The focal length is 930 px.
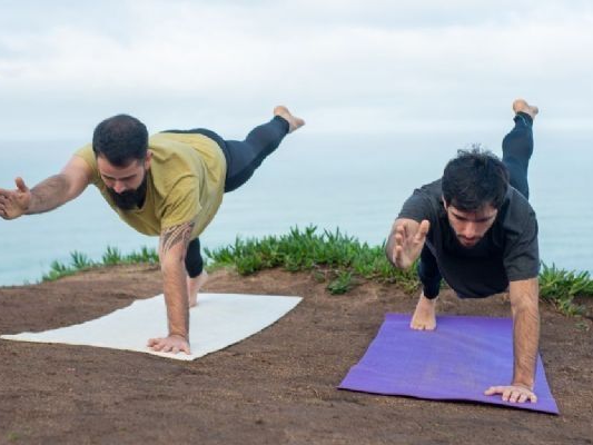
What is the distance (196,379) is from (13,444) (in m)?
1.19

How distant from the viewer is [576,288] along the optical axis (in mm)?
5897

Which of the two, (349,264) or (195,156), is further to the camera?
(349,264)

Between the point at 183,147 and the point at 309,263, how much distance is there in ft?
7.41

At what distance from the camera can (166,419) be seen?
2.99 meters

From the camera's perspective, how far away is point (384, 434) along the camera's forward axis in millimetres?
3061

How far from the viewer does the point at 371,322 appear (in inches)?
217

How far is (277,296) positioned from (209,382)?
7.80ft

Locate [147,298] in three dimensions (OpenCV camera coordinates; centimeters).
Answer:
(-97, 50, 608)

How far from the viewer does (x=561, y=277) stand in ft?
19.5

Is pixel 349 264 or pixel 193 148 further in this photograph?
pixel 349 264

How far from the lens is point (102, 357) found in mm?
4087

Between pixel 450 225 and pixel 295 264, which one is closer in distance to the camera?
pixel 450 225

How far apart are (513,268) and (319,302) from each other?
8.12ft

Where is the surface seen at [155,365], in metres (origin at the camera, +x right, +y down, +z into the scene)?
(-0.61, 0.62, 4.02)

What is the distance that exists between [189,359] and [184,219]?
0.64 metres

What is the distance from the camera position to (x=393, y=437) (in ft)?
9.93

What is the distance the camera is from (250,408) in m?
3.24

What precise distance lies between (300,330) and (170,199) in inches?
52.4

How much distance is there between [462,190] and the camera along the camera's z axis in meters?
3.43

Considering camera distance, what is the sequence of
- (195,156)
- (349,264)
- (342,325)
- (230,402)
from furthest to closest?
1. (349,264)
2. (342,325)
3. (195,156)
4. (230,402)

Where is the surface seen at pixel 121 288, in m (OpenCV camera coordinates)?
(-1.23, 0.47, 6.56)

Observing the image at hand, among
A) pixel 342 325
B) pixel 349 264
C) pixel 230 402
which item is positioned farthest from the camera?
pixel 349 264
